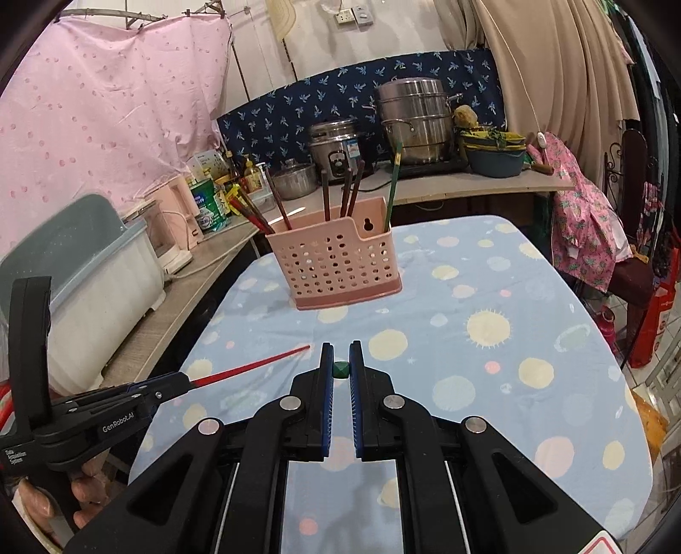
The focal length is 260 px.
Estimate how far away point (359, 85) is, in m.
0.963
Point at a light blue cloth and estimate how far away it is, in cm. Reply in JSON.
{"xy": [483, 331], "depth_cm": 30.8}
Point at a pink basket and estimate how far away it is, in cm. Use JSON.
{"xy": [341, 260], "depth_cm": 39.5}
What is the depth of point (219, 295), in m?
0.648
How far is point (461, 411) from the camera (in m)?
0.235
